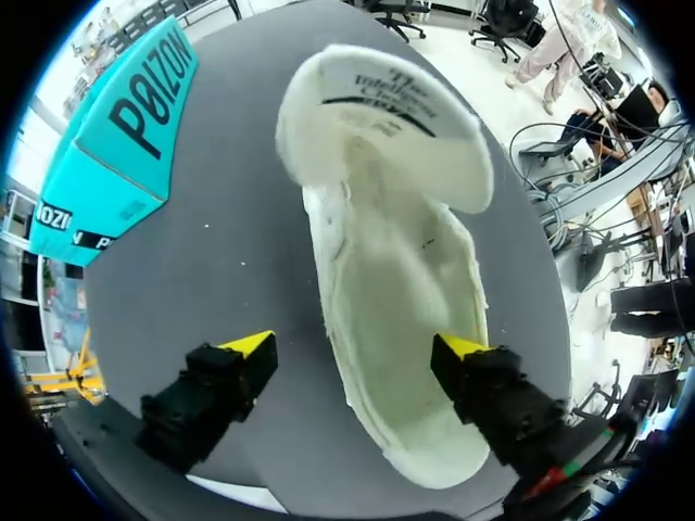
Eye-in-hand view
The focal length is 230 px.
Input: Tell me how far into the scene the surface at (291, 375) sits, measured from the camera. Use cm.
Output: 17.4 centimetres
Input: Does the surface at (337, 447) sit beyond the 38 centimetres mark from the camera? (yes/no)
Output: no
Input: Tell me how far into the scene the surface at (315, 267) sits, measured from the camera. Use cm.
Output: 19.1 centimetres
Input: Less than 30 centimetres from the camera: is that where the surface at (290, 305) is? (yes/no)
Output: yes
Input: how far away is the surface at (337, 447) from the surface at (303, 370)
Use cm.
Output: 8.9 centimetres
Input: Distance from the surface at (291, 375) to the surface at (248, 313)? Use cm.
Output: 6.6 centimetres
